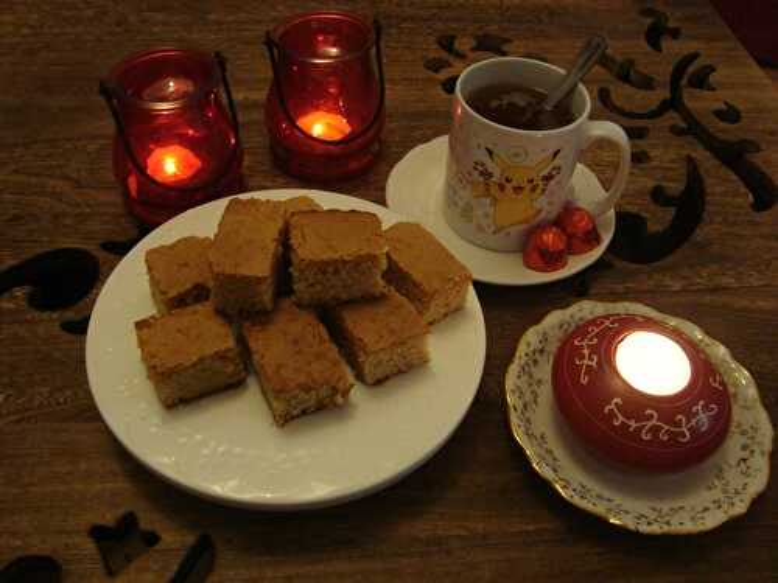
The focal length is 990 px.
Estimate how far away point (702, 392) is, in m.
0.479
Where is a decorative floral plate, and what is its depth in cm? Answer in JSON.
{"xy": [627, 487], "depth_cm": 49.2}
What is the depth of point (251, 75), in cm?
70.2
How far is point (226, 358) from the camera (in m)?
0.486
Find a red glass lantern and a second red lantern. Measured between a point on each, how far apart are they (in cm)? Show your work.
Red glass lantern: at (173, 131), depth ≈ 57.7 cm
Second red lantern: at (325, 95), depth ≈ 60.6 cm
Offset in the image plane ≈ 9.1 cm
Depth offset = 60.6 - 57.7 = 2.9 cm
Total distance = √(offset in the image plane² + depth offset²) = √(9.1² + 2.9²) = 9.6 cm
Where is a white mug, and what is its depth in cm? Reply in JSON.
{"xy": [518, 160], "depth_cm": 54.5}
